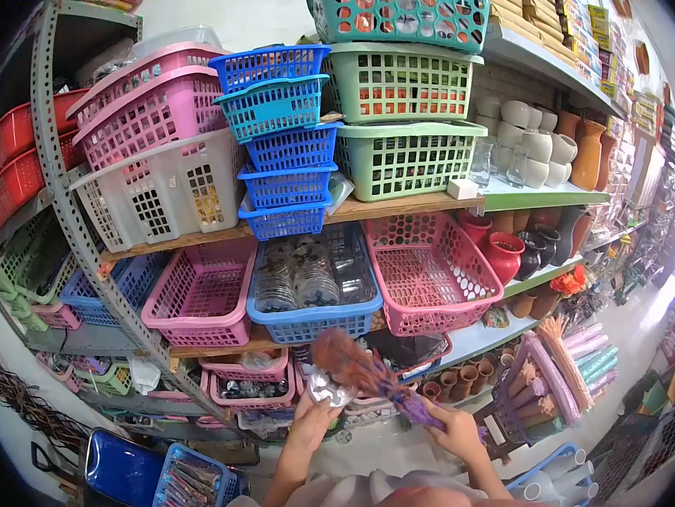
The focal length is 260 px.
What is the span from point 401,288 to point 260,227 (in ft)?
1.70

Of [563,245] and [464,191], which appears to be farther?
[563,245]

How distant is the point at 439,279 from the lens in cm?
78.3

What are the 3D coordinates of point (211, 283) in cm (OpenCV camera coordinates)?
(-44.3, 10.5, 82.7)

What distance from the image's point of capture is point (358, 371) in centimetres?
38.7

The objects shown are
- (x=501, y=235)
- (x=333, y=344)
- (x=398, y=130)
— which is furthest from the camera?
(x=501, y=235)

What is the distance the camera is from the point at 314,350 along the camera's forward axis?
419 mm

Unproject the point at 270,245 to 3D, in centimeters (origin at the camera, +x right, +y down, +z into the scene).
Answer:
(-20.3, -2.5, 76.9)

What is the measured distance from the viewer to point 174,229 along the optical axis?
0.38 m

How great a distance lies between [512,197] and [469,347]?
0.69 m

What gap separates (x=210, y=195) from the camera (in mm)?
368

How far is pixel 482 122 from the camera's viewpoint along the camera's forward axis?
0.70m

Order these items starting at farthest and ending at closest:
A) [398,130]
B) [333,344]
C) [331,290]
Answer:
1. [331,290]
2. [333,344]
3. [398,130]

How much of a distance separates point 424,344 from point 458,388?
689mm

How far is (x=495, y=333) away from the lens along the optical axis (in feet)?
3.25

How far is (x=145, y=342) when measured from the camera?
483 mm

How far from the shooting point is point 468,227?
0.75 m

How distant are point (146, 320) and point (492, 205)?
95.0 cm

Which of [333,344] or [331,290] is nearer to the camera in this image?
[333,344]

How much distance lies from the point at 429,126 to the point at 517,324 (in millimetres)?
1123

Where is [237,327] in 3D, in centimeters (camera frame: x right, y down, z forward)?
(-24.1, 17.8, 57.0)

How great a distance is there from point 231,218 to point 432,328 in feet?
1.73
